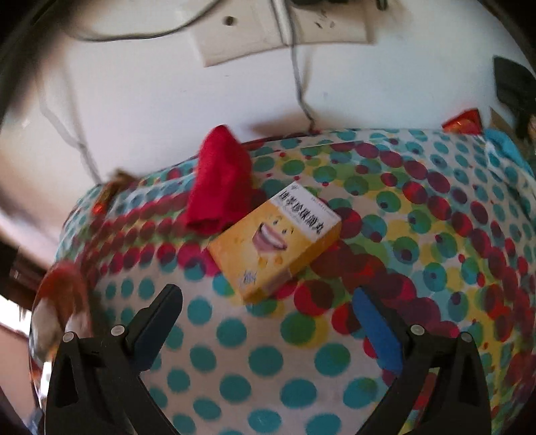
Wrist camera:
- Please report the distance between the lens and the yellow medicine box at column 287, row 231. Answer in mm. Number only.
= 136
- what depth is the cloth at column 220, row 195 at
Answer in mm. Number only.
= 162
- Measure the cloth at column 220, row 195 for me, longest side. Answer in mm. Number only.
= 91
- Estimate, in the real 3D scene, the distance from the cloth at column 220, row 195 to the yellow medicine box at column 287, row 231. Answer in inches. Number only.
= 2.5
